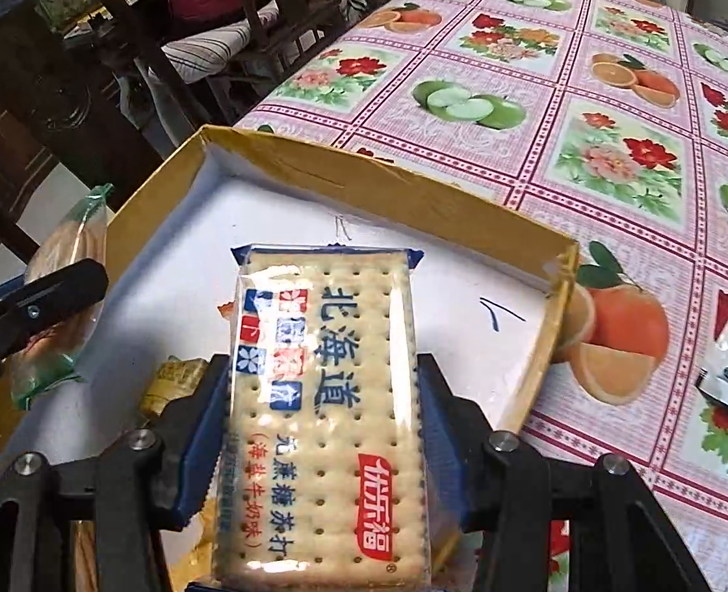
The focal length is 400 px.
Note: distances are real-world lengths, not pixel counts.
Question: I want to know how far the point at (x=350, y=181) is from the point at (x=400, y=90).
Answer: It comes to 126 mm.

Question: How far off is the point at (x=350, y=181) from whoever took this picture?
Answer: 199 mm, roughly.

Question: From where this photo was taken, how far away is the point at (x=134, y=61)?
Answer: 1128 mm or so.

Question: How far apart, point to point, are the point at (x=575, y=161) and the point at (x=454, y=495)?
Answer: Around 220 mm.

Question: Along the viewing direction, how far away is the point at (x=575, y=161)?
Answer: I'd say 215 mm.

